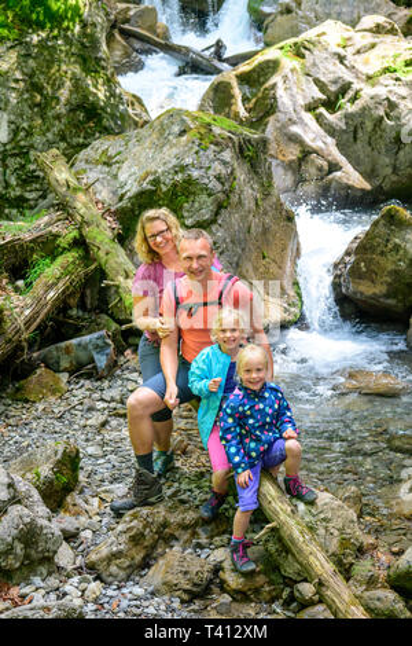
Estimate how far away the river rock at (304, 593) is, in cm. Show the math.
Endpoints: (293, 594), (318, 594)
True size ≈ 14.3 cm
Size in pixels = 318 - 293 = 25 px
Focal length ≈ 530 px
Depth = focal length * true size / size in pixels = 530 * 14.3 / 25 = 303.2 cm
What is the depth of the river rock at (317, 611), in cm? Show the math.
Endpoints: (296, 616), (334, 616)
True size ≈ 21.2 cm
Size in pixels = 334 - 296 = 38 px
Depth = focal length * true size / size in pixels = 530 * 21.2 / 38 = 295.7 cm
